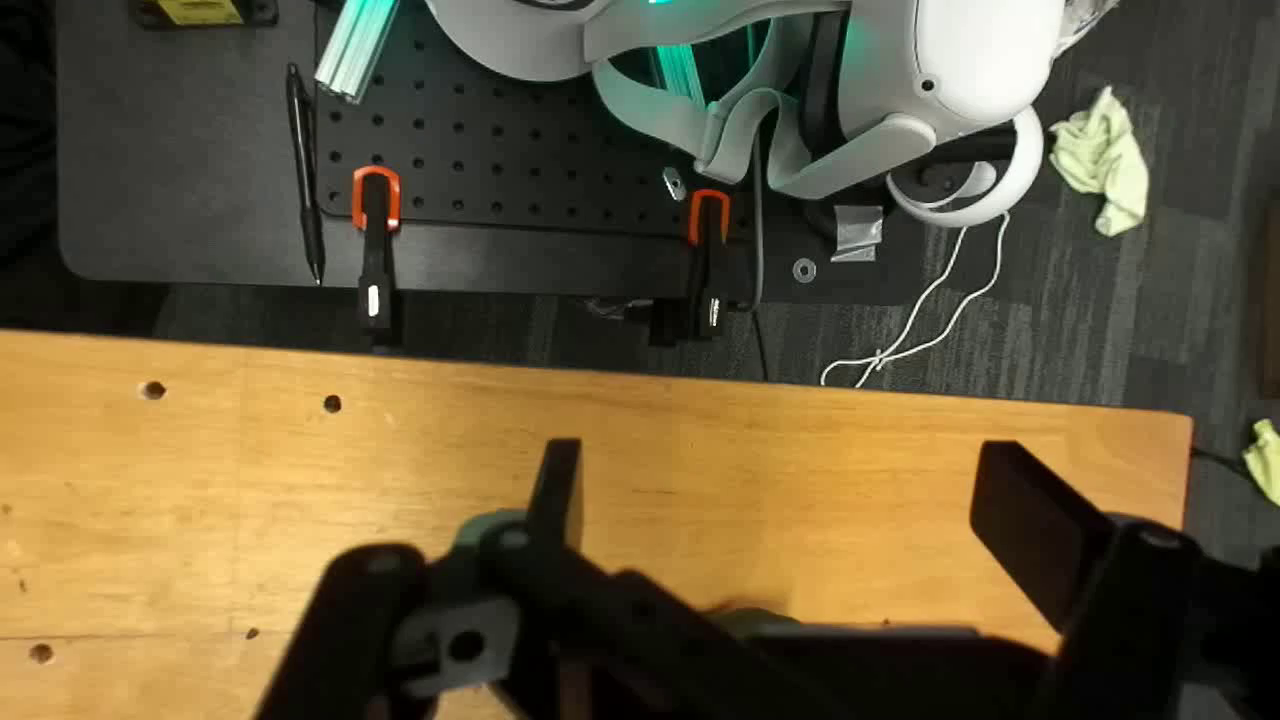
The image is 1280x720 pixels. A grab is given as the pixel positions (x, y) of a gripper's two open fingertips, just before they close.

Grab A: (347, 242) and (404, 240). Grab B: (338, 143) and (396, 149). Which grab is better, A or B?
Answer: A

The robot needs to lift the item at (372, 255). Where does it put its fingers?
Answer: [[350, 253], [409, 255]]

